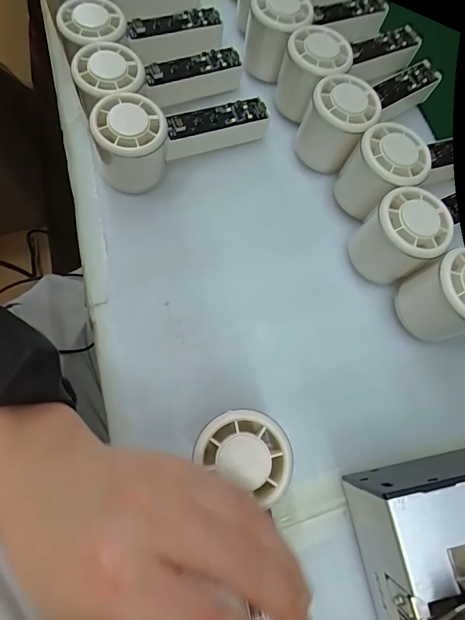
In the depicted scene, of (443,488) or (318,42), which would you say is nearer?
(443,488)

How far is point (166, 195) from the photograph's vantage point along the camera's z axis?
345 millimetres

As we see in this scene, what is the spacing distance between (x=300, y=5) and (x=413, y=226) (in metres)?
0.243

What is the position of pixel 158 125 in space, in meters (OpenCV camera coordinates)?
(-0.057, -0.143, 0.305)

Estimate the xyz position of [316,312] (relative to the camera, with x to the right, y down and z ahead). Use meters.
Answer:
(0.068, 0.002, 0.317)

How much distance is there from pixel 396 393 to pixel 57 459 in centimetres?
23.5

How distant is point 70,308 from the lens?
48.5cm

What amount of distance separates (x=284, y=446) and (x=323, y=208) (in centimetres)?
21.9

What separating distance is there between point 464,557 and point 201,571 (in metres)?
0.135

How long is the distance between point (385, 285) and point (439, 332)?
0.057 m

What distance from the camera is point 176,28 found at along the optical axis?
1.194 feet

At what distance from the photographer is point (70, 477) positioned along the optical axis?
0.188 metres

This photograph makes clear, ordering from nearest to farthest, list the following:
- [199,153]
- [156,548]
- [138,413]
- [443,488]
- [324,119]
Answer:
1. [156,548]
2. [443,488]
3. [138,413]
4. [324,119]
5. [199,153]

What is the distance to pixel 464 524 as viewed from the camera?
0.653ft

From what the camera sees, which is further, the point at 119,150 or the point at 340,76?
the point at 340,76

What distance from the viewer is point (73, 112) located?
1.231 feet

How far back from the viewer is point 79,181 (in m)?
0.351

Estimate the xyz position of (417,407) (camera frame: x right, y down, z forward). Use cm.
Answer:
(13.7, 7.2, 29.2)

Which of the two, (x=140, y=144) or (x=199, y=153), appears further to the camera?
(x=199, y=153)

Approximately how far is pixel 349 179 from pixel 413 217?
6.9cm

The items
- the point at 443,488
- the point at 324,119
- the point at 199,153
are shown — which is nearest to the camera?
the point at 443,488

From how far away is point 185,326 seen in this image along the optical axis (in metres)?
0.309

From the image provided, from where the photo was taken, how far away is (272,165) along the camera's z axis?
1.255 feet
